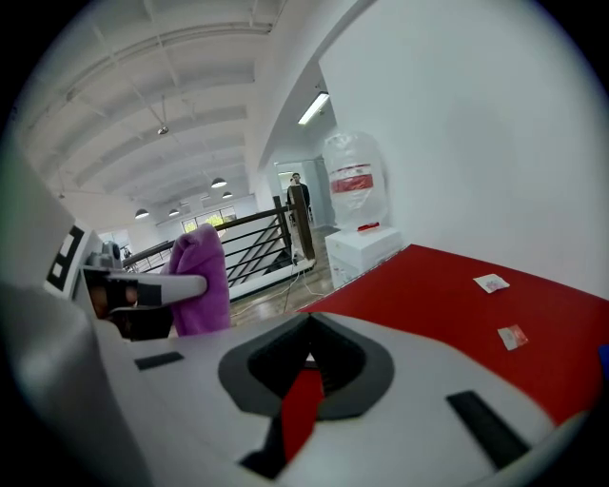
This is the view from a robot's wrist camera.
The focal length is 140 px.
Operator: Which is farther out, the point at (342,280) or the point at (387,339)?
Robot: It would be the point at (342,280).
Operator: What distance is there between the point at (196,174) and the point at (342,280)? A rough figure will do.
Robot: They're about 6.2 meters apart.
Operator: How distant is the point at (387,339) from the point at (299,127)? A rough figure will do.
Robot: Roughly 4.8 meters in a straight line.
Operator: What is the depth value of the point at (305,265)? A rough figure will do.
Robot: It's roughly 2.3 meters from the lens.
